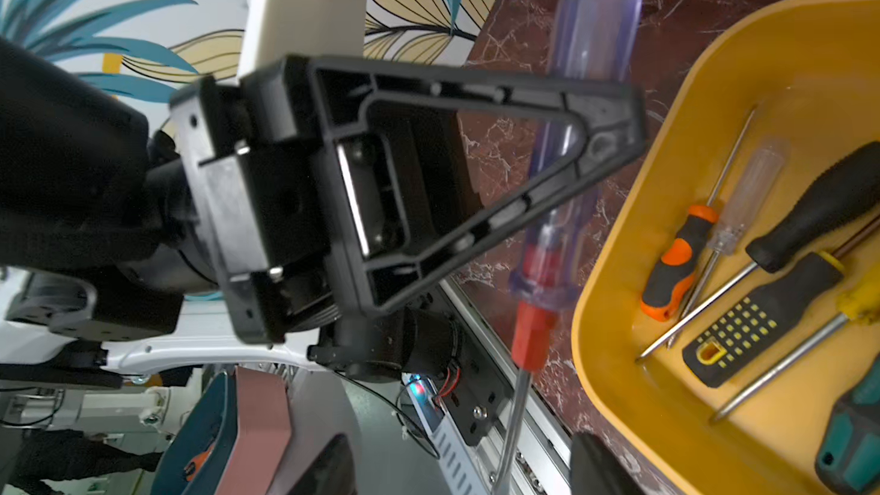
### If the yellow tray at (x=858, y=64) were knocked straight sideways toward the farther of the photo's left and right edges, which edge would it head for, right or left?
left

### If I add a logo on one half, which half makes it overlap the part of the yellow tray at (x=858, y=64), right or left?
right

